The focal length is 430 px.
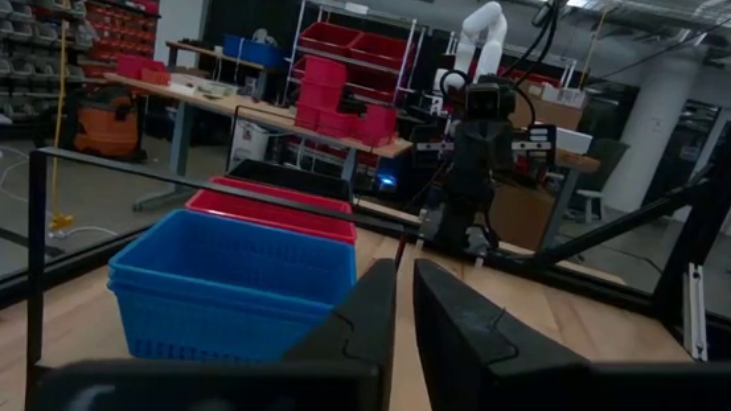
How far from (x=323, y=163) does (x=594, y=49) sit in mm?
3320

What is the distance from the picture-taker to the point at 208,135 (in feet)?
13.946

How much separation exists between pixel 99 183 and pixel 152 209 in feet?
1.778

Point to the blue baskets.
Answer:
(230, 283)

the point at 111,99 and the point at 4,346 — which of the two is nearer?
the point at 4,346

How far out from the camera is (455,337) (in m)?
0.073

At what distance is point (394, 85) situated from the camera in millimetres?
3856

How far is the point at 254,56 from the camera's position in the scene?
384.3 centimetres

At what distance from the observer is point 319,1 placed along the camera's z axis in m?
4.370

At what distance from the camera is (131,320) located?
0.844ft

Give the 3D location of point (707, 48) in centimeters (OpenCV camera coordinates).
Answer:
(371.4, -170.7, 454.4)

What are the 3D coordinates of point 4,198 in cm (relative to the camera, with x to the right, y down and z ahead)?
(-202.1, -3.7, 240.2)

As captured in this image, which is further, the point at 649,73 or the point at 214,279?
the point at 649,73

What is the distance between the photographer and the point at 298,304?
0.252 metres

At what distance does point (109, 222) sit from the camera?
8.010 feet

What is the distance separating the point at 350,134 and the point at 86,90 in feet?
8.069

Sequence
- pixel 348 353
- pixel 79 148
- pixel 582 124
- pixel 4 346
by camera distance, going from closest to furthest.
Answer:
pixel 348 353
pixel 4 346
pixel 582 124
pixel 79 148

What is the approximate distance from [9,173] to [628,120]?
18.679 feet
